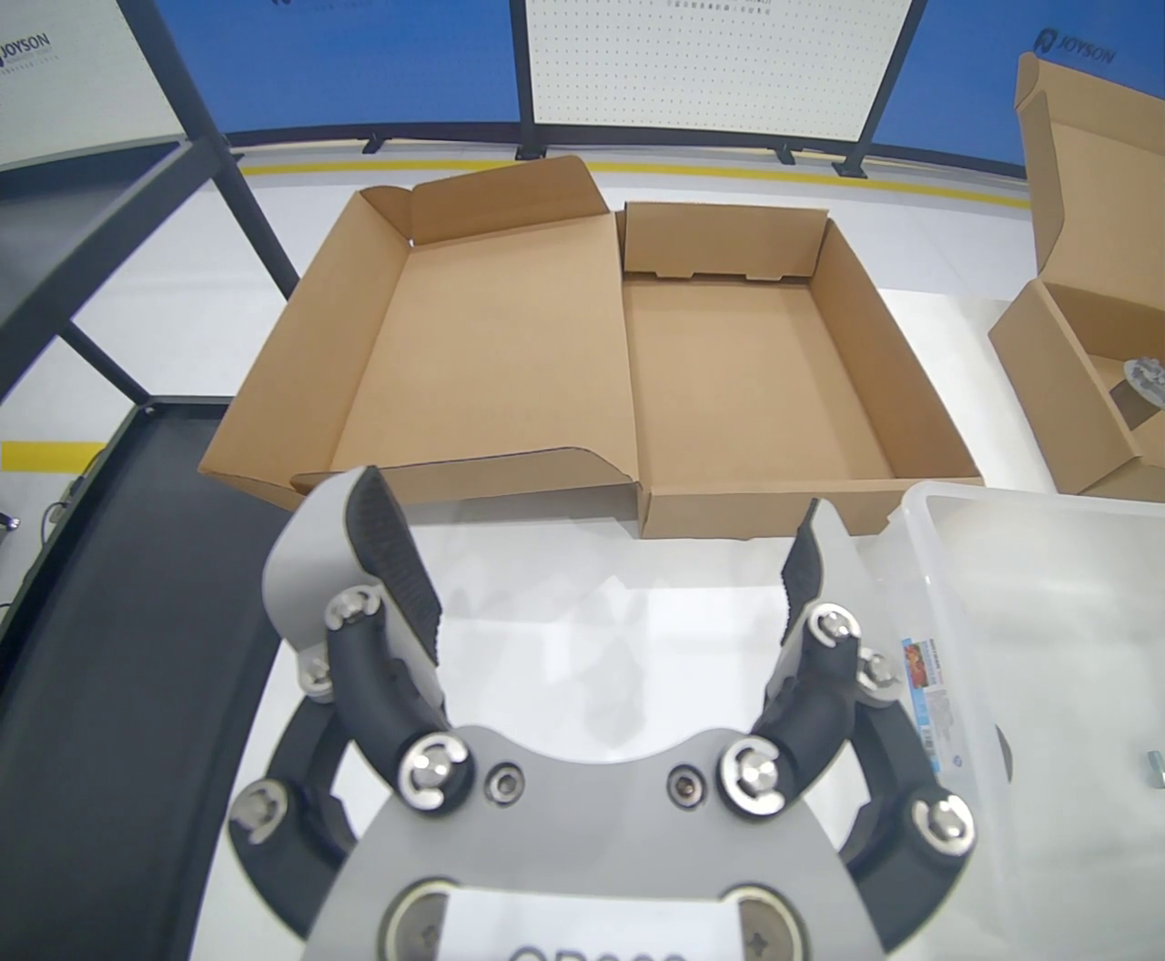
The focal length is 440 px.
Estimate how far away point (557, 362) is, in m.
0.31
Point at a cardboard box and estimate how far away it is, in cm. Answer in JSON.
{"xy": [467, 338], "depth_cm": 34.3}
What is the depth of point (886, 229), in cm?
128.2
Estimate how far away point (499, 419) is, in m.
0.30
